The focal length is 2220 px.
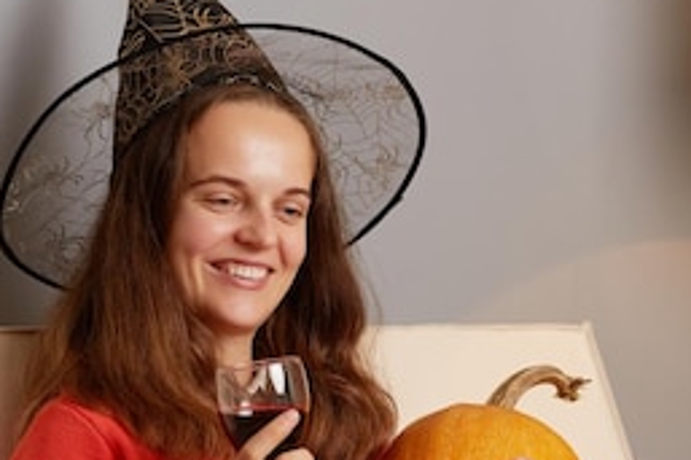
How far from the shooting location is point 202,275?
6.64ft

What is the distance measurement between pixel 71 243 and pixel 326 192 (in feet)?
0.88

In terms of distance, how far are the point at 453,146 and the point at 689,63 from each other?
0.54m

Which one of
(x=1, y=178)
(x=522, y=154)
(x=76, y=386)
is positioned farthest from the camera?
(x=522, y=154)

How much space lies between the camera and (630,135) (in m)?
3.17

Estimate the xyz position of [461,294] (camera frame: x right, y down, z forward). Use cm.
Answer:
(15, 8, 290)

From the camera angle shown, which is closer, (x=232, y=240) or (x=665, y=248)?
(x=232, y=240)

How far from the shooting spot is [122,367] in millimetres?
1935

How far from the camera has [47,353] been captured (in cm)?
198

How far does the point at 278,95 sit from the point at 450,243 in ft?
2.78

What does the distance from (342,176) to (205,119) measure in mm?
312

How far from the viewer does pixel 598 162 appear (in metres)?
3.12

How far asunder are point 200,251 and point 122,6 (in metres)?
0.51

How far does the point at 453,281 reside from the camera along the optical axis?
2.89 metres

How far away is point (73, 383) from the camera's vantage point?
1945 mm

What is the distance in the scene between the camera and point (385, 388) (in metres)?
2.26

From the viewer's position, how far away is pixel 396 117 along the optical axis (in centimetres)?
226

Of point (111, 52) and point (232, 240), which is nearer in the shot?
point (232, 240)

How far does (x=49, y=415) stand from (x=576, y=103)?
1347 mm

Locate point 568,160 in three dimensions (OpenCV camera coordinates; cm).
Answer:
(31, -10, 306)

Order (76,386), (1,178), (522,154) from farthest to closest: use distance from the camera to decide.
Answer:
(522,154) > (1,178) > (76,386)

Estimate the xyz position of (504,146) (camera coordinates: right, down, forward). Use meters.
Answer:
(0.21, -0.11, 2.96)
